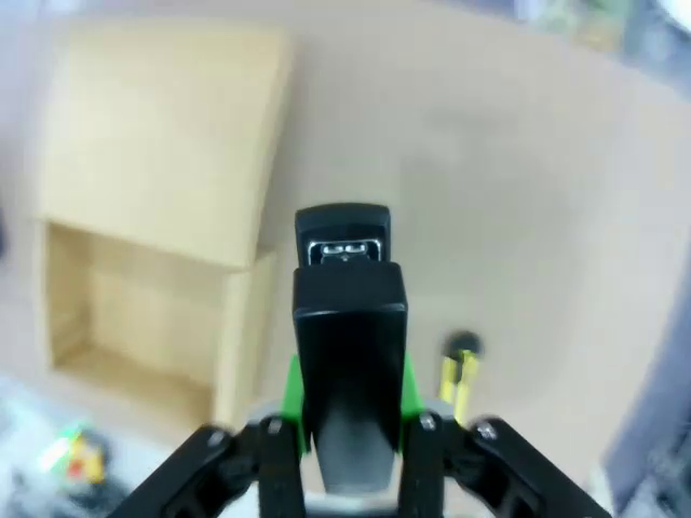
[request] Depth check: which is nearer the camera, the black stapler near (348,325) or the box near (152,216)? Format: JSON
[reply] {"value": "black stapler"}
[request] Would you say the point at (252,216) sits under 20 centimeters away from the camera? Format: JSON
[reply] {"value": false}
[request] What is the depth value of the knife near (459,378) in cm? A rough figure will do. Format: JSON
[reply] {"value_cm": 39}
